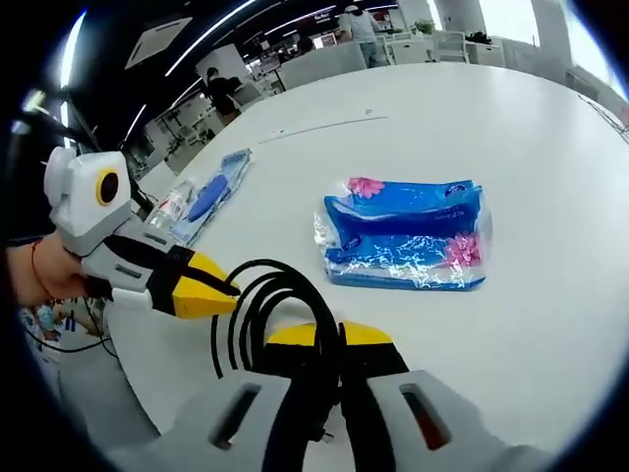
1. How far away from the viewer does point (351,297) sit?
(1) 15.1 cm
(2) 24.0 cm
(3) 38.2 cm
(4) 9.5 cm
1
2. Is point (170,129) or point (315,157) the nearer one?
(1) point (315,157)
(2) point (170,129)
1
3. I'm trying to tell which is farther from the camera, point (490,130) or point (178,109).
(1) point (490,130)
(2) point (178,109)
2
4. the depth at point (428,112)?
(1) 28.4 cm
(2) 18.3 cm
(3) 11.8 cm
1
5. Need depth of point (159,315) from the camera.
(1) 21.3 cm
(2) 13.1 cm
1
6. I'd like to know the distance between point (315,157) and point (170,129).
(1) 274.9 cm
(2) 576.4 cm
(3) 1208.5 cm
2
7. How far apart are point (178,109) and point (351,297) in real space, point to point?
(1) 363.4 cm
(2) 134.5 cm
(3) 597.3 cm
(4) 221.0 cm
3
